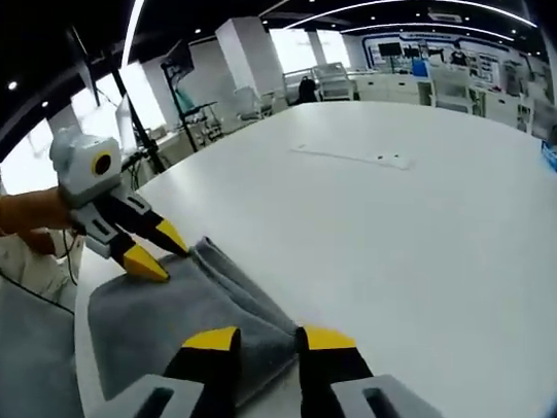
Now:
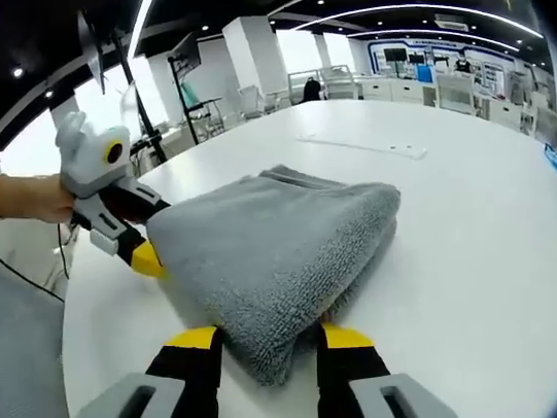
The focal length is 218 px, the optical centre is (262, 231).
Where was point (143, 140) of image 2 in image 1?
[139, 152]
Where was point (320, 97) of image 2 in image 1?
[316, 96]
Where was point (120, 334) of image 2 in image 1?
hidden
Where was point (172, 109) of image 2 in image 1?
[168, 114]
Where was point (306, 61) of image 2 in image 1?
[301, 58]
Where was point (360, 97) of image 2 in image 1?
[356, 94]
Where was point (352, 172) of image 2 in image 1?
[342, 186]
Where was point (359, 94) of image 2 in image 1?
[354, 91]
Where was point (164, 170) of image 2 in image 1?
[161, 181]
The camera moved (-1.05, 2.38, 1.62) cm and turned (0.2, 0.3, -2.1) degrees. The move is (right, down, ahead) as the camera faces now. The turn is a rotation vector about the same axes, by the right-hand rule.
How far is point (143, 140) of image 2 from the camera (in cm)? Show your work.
Same point in image 1: (139, 152)
Lens distortion: too large to triangulate
Estimated depth ≈ 69.7 cm
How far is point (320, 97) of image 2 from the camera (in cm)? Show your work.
Same point in image 1: (316, 96)
Lens distortion: too large to triangulate
Estimated depth ≈ 222.3 cm
